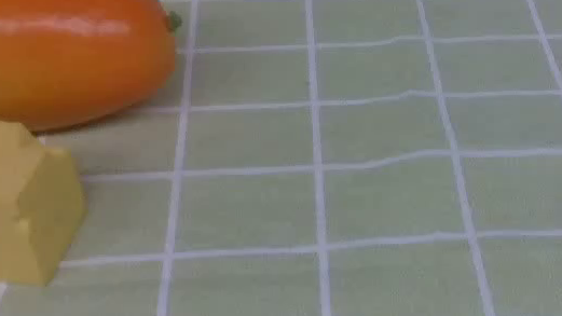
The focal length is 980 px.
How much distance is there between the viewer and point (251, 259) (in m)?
0.309

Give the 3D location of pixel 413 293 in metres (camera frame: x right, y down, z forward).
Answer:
(0.040, 0.041, 0.292)

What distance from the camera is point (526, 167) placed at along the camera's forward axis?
0.333m

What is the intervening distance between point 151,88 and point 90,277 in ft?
0.260

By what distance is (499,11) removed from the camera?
413 mm

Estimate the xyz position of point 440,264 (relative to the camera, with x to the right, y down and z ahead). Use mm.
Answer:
(50, 33, 301)

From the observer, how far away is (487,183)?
32.8 centimetres

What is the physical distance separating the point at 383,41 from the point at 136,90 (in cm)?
10.6

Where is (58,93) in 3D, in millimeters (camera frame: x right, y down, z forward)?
(-74, -21, 346)

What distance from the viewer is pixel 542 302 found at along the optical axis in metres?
0.285

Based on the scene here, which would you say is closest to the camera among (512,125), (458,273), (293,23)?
(458,273)

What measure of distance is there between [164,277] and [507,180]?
4.68 inches

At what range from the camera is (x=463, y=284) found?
0.962 ft

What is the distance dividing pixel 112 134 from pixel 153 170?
27 mm

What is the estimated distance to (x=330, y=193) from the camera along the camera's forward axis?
0.331 metres

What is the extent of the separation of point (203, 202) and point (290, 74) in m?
0.078

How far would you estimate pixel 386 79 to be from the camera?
14.97 inches

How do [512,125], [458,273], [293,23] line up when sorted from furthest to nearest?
1. [293,23]
2. [512,125]
3. [458,273]

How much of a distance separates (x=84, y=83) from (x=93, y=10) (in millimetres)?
25

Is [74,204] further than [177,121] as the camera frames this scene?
No

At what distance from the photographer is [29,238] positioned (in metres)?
0.296

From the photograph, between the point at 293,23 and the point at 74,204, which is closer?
the point at 74,204

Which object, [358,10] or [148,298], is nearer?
[148,298]
